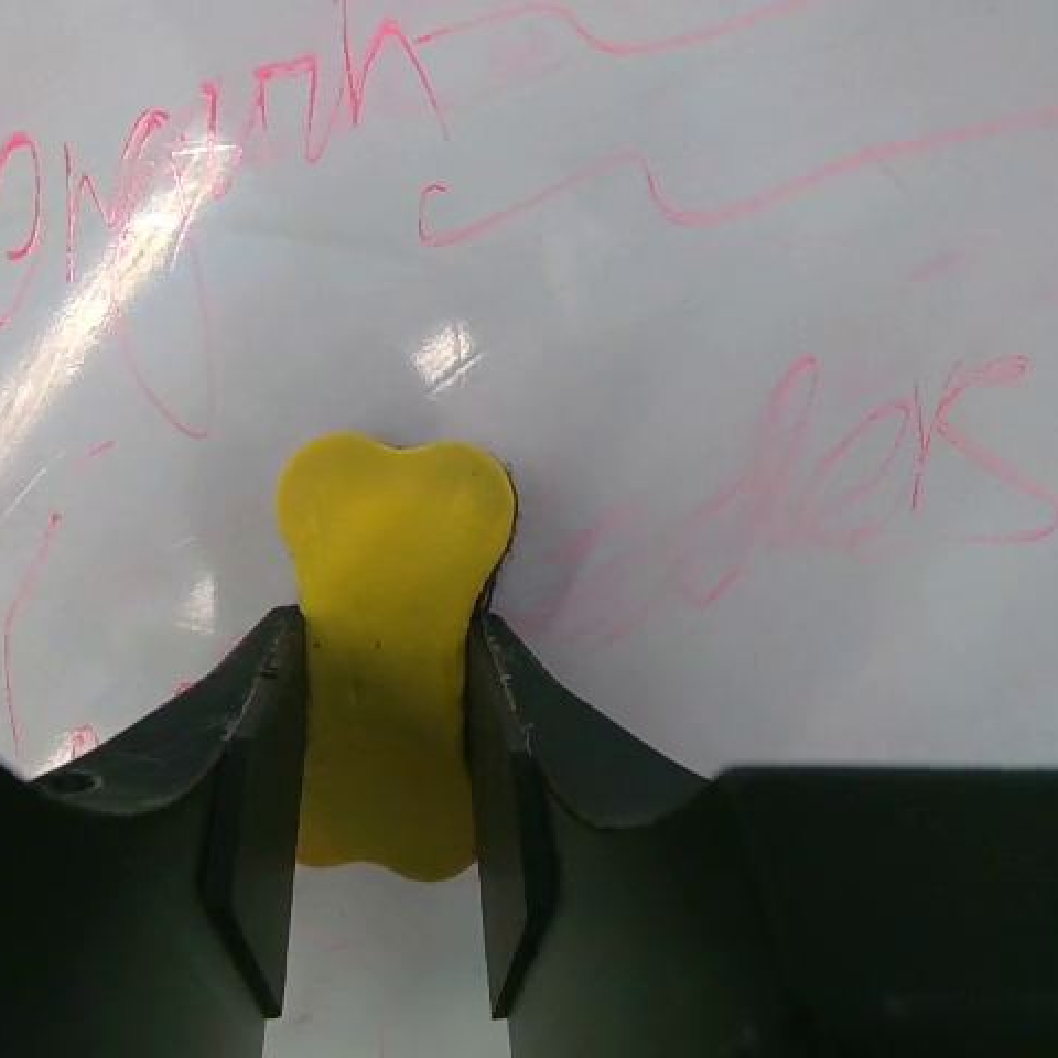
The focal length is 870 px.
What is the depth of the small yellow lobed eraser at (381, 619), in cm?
13.7
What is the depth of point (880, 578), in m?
0.15
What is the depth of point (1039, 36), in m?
0.14
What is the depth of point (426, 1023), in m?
0.17
